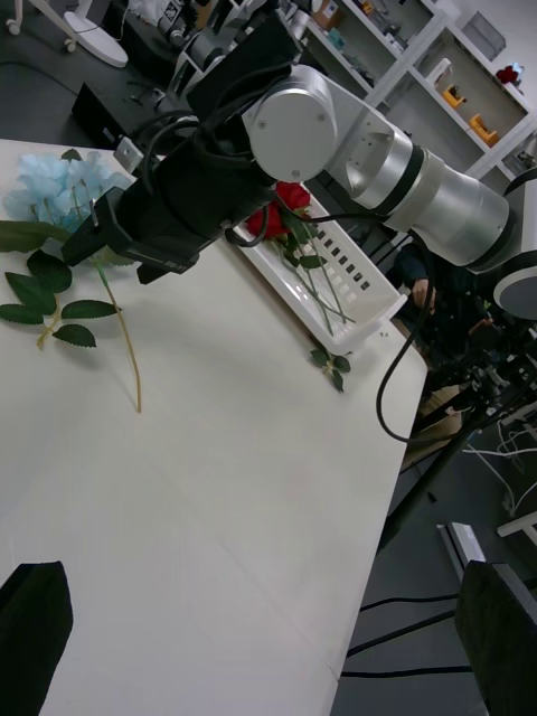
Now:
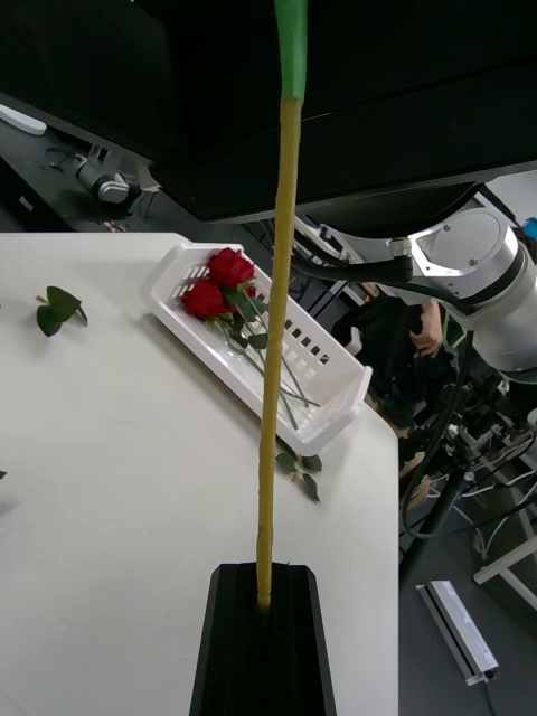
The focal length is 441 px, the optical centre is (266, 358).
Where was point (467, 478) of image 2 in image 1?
[489, 412]
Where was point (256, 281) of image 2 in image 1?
[311, 209]
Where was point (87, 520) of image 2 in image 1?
[169, 355]
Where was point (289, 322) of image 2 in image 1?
[337, 250]
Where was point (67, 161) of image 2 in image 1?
[146, 95]
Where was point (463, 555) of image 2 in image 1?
[490, 509]
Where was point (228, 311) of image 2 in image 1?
[284, 232]
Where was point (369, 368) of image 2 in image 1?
[405, 296]
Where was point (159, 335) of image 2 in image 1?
[225, 245]
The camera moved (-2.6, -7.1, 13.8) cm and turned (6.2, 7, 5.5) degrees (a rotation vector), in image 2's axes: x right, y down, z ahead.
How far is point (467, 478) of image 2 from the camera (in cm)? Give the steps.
In image 1: (489, 412)
Lens distortion: small
Without the rotation = (489, 412) rotated by (-6.2, -7, -5.5) degrees = (434, 439)
Parallax in y = 439 - 478 = -39 px
Pixels from centre = 439 - 358 = 81 px
Depth = (focal length * move down - pixels from centre * move ahead) / parallax = (441 * (-7.1) - 81 * 13.8) / (-39) = (-3131.1 - 1117.8) / (-39) = -4248.9 / (-39) = 108.9 cm
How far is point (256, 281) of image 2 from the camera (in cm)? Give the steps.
In image 1: (311, 209)
Lens distortion: small
Without the rotation = (311, 209) rotated by (-6.2, -7, -5.5) degrees = (245, 260)
Parallax in y = 260 - 281 = -21 px
Pixels from centre = 260 - 358 = -98 px
Depth = (focal length * move down - pixels from centre * move ahead) / parallax = (441 * (-7.1) - (-98) * 13.8) / (-21) = (-3131.1 - (-1352.4)) / (-21) = -1778.7 / (-21) = 84.7 cm
